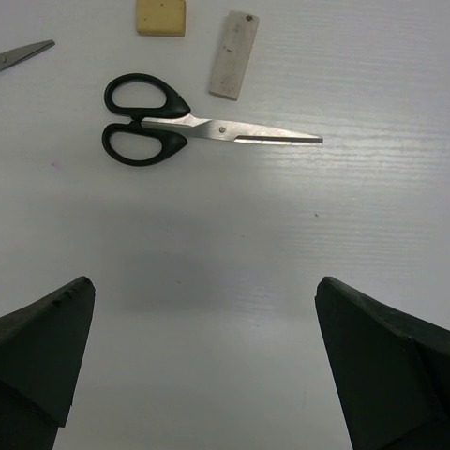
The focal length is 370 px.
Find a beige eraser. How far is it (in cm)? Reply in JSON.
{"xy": [159, 18], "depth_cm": 24.4}
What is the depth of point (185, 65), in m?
0.259
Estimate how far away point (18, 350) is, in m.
0.089
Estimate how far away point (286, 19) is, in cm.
24.8
